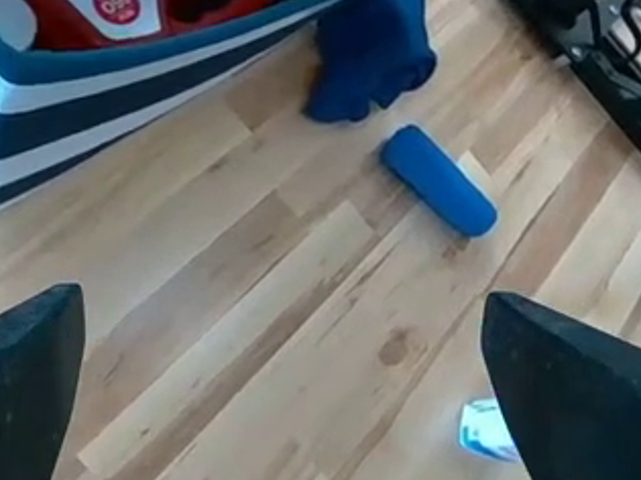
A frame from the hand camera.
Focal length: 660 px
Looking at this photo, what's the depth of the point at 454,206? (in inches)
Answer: Its depth is about 22.4 inches.
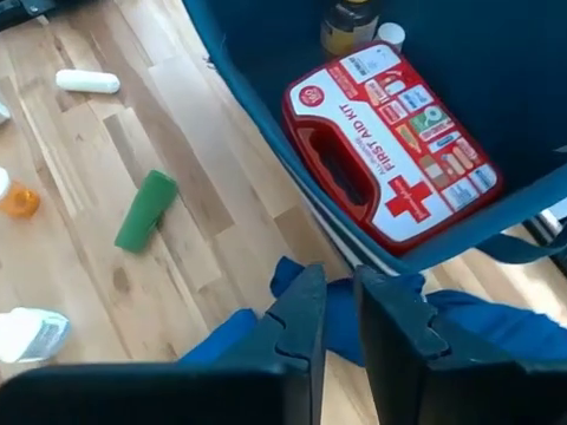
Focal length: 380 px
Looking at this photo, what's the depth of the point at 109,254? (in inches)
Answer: Its depth is about 19.3 inches.
